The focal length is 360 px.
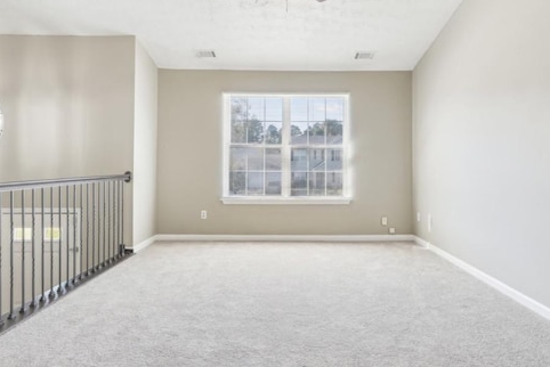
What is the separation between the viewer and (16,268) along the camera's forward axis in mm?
4483

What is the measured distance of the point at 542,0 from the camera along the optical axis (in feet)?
7.74

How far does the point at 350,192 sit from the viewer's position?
4976 millimetres

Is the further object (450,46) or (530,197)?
(450,46)

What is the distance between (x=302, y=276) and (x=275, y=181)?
1.99 metres

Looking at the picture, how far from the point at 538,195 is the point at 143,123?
4094 mm

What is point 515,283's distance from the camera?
2731mm

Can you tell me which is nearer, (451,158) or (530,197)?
(530,197)

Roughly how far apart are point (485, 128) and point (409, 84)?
199 cm

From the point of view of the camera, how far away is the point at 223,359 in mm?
1909

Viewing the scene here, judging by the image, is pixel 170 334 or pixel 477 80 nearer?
pixel 170 334

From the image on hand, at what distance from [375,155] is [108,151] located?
339 cm

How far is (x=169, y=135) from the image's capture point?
4982mm

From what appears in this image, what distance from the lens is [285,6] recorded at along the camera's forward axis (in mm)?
3611

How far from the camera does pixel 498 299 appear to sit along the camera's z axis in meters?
2.73

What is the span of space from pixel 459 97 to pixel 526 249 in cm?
167

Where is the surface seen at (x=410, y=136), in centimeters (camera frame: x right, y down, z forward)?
(188, -66, 490)

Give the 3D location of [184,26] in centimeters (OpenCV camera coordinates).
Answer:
(-102, -177, 400)

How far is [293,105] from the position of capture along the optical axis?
5090mm

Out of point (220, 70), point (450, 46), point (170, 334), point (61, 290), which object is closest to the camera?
point (170, 334)

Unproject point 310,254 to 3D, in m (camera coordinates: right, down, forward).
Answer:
(0.42, 0.82, 4.21)

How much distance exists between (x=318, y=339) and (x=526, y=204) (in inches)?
71.6

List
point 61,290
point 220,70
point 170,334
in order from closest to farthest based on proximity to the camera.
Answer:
point 170,334, point 61,290, point 220,70
